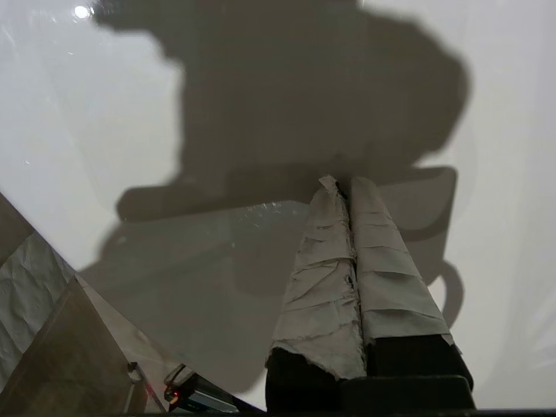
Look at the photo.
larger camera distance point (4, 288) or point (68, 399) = point (68, 399)
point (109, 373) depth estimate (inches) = 34.5
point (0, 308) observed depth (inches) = 16.5
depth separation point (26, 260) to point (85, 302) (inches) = 12.4
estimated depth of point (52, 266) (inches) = 20.8
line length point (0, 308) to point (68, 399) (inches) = 16.4
